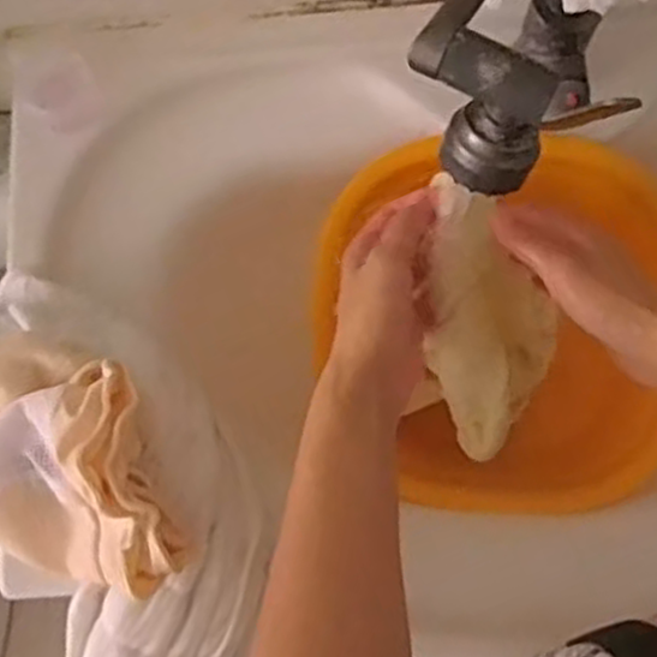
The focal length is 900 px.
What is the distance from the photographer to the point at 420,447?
2.257 ft

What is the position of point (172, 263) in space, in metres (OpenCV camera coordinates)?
(-0.125, -0.052, 0.723)

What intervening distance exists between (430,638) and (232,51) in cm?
50.4

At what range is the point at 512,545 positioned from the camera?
0.79 metres

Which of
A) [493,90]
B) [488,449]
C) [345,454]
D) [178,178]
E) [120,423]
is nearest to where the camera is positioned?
[493,90]

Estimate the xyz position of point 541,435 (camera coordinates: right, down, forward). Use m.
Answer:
(0.164, 0.082, 0.691)

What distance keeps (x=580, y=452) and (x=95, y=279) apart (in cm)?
39.7

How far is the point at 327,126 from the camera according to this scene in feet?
2.44

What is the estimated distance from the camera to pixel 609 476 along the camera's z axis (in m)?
0.69

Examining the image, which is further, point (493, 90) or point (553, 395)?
point (553, 395)

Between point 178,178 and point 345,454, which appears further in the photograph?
point 178,178

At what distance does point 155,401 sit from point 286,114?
28.2cm

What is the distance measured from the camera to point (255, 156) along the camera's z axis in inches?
29.08

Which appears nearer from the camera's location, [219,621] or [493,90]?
[493,90]

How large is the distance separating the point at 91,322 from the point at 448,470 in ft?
0.94

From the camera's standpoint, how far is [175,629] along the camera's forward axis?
0.55 meters

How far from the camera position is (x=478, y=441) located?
0.64 meters

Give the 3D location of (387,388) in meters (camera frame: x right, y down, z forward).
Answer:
(0.031, 0.032, 0.477)

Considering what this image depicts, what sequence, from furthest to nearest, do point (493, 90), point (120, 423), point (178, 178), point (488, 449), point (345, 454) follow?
1. point (178, 178)
2. point (488, 449)
3. point (120, 423)
4. point (345, 454)
5. point (493, 90)

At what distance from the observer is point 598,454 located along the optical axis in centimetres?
68.7

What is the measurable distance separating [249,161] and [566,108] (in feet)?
0.87

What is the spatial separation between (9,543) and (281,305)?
301 mm

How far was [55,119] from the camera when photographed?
68.4 cm
